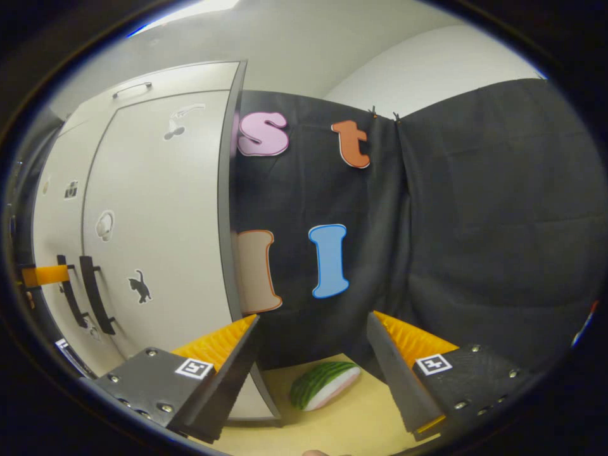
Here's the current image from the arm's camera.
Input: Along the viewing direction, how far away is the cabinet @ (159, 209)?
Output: Roughly 23.9 cm.
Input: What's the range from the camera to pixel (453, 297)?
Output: Roughly 62.4 cm.
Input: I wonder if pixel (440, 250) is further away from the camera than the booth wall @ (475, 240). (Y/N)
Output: Y.
